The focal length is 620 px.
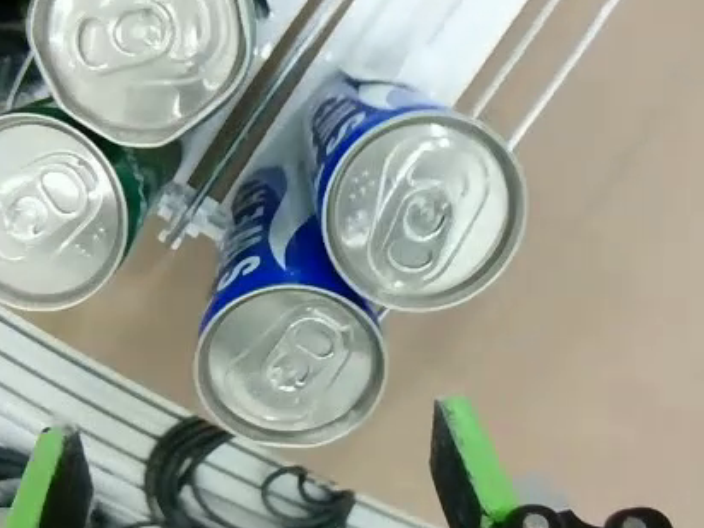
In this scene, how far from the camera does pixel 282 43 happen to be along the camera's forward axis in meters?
0.256

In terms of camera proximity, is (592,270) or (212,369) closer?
(212,369)

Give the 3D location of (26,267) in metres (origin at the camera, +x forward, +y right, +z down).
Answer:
(0.142, -0.082, 0.001)

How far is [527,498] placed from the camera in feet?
0.342

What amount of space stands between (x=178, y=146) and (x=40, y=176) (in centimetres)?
11.2

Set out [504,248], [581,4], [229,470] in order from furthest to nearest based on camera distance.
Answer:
[229,470]
[581,4]
[504,248]

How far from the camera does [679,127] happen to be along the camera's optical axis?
300mm

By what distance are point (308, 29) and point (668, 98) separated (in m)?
0.192

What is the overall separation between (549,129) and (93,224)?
227 mm

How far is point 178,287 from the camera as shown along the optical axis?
0.300 meters

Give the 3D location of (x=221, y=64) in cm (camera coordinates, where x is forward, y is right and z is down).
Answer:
(13.1, -2.9, -4.4)

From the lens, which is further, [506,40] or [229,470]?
[229,470]

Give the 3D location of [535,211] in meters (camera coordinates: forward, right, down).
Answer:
(0.307, 0.094, -0.027)

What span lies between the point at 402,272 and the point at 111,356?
0.699 feet

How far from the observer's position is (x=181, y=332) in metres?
0.308

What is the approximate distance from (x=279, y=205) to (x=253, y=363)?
68 mm

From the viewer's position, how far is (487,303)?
0.323 m

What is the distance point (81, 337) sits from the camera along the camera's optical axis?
303 millimetres

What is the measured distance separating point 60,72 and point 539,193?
0.789 ft

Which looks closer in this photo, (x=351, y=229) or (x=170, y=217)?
(x=351, y=229)

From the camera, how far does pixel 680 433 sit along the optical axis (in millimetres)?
381

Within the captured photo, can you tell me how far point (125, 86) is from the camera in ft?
0.421

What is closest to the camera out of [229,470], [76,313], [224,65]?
[224,65]
